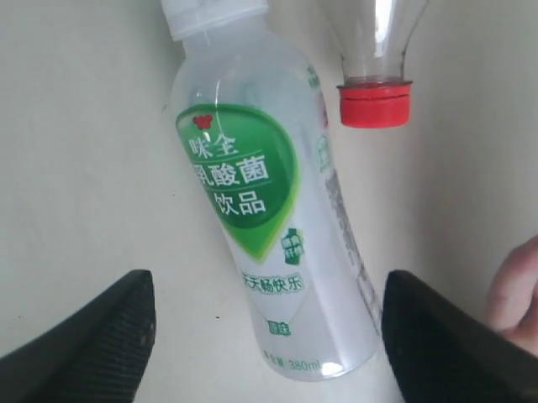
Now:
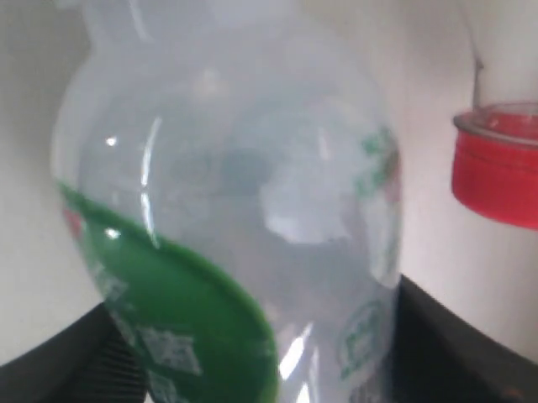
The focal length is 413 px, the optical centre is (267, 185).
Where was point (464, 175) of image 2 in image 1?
[345, 110]
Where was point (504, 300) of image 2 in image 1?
[397, 205]
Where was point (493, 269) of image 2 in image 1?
[386, 184]
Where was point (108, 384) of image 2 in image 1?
on the gripper
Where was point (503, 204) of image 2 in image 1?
[361, 119]
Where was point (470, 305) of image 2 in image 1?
[377, 209]
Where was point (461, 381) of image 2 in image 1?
on the gripper
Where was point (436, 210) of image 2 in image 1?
[348, 149]
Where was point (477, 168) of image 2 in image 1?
[348, 105]
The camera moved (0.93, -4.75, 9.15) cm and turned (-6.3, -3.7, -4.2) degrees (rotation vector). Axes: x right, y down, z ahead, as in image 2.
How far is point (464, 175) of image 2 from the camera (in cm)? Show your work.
In image 1: (345, 110)
Lens distortion: small
With the camera's turn undone = (345, 110) rotated by (6.3, 3.7, 4.2) degrees = (383, 68)
Shift in y = 68 − 175 = -107 px
Pixels from centre = 68 − 185 = -117 px
Depth = (focal length × move down − pixels from centre × move ahead) / shift = (413 × (-4.75) − (-117) × 9.15) / (-107) = (-1961.75 − (-1070.55)) / (-107) = -891.2 / (-107) = 8.3 cm
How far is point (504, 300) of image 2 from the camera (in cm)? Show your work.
In image 1: (397, 205)
Lens distortion: small
With the camera's turn undone = (397, 205) rotated by (6.3, 3.7, 4.2) degrees = (427, 170)
Shift in y = 170 − 300 = -130 px
Pixels from centre = 170 − 185 = -15 px
Depth = (focal length × move down − pixels from centre × move ahead) / shift = (413 × (-4.75) − (-15) × 9.15) / (-130) = (-1961.75 − (-137.25)) / (-130) = -1824.5 / (-130) = 14.0 cm
